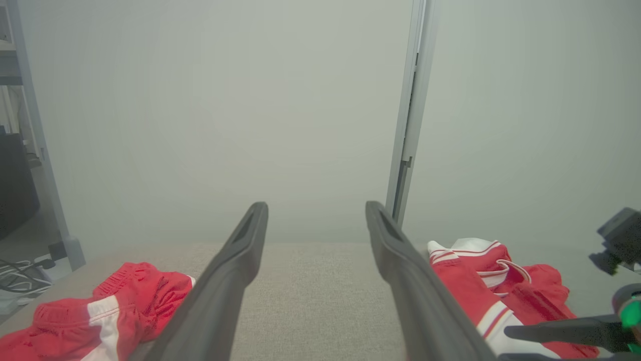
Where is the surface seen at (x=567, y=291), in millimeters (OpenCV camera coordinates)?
(346, 139, 322)

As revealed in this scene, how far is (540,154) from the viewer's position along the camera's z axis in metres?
0.756

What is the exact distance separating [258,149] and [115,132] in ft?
1.208

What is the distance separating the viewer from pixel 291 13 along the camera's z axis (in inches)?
23.23

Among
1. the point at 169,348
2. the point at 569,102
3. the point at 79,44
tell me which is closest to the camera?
the point at 169,348

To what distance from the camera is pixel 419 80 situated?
0.674m

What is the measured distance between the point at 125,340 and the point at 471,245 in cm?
46.3

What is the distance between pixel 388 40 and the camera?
0.631 m

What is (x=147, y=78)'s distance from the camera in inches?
23.47

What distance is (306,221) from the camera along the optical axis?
0.758 m

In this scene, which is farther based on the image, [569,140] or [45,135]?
[569,140]

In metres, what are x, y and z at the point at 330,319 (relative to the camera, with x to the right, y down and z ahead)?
(0.014, 0.155, 0.297)

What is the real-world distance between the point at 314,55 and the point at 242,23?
18.8 cm

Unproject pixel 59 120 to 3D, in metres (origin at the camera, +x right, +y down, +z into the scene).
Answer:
(-0.664, -0.184, 0.596)

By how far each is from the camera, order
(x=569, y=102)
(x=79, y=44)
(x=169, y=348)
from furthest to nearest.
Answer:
(x=569, y=102)
(x=79, y=44)
(x=169, y=348)

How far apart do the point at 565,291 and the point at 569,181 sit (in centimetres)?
70.9

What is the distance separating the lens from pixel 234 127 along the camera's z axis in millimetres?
655

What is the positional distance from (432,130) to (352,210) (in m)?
0.337

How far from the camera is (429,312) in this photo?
0.199 ft

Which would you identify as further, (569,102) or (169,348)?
(569,102)

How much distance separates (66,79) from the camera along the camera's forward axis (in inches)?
22.50

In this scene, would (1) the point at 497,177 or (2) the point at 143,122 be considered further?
(1) the point at 497,177

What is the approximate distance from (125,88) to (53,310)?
23.04 inches
